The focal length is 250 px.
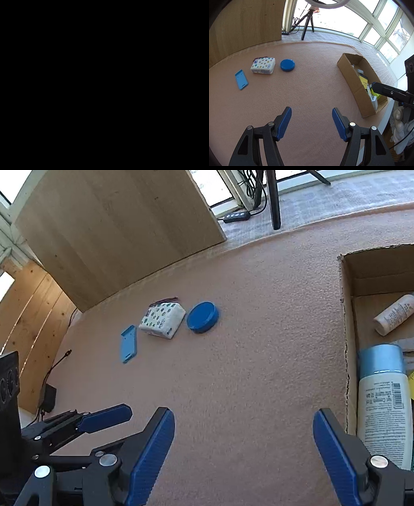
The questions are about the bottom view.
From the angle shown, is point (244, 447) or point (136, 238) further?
point (136, 238)

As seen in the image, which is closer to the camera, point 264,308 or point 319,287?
point 319,287

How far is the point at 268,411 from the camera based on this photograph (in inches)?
9.35

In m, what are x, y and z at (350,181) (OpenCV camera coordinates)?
(0.292, -0.345, 0.385)

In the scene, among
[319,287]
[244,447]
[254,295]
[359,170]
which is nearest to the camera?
[244,447]

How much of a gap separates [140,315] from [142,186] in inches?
10.74

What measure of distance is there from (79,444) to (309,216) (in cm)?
60.2

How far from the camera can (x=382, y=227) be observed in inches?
10.77

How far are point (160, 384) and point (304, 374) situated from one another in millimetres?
204

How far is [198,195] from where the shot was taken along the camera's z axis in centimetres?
42.0

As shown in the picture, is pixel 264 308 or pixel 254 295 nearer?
pixel 264 308

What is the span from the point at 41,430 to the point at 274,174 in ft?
1.655

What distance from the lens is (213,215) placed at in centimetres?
45.2

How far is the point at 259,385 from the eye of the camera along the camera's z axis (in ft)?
0.849

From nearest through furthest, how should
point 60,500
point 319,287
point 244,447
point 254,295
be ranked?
point 60,500 → point 244,447 → point 319,287 → point 254,295

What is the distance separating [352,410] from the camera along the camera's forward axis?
0.482 ft

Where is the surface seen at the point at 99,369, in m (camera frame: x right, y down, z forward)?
(-0.227, 0.064, 0.481)

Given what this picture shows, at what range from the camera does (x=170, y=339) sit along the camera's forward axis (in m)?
0.393

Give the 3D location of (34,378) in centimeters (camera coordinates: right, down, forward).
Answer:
(-55.7, 11.7, 63.4)

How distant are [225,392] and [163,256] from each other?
0.382m

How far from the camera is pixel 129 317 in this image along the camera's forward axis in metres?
0.519

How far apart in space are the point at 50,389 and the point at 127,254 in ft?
1.330

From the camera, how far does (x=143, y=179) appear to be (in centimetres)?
41.3
